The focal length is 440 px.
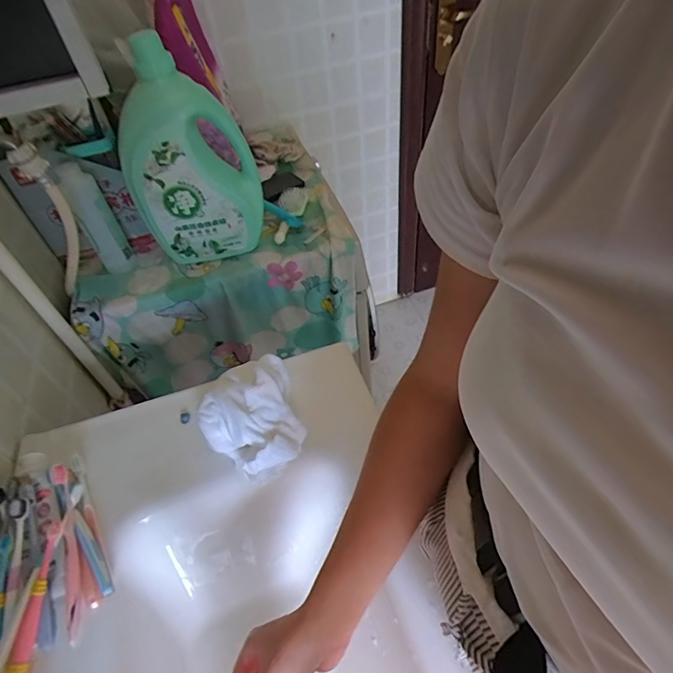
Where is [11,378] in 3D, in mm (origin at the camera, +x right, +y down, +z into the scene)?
(-464, 60, 622)

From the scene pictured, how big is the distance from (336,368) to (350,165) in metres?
0.933

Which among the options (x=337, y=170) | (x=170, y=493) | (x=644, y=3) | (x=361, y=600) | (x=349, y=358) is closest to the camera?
(x=644, y=3)

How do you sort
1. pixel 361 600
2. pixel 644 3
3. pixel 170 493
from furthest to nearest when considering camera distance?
1. pixel 170 493
2. pixel 361 600
3. pixel 644 3

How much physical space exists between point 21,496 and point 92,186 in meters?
0.532

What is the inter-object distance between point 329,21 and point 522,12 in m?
1.107

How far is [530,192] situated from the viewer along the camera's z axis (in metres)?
0.183

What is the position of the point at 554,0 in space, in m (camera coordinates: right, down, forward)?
(0.085, -0.131, 0.170)

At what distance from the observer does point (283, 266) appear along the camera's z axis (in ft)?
2.789

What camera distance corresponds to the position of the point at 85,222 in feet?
2.559

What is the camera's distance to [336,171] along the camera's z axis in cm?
140.4

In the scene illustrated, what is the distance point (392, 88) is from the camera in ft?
4.172

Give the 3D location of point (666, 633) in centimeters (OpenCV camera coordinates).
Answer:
(10.9, 9.8, 14.4)

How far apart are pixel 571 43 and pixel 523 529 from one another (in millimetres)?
244

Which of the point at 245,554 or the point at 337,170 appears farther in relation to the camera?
the point at 337,170

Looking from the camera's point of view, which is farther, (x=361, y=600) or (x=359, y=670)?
(x=359, y=670)

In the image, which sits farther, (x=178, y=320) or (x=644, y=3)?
(x=178, y=320)

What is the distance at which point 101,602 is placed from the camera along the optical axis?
465 mm

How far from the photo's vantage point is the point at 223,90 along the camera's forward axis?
1037mm

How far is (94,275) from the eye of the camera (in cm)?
87.9

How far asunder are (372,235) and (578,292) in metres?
1.513

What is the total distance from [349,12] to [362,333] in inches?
31.35

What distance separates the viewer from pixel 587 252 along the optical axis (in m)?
0.161
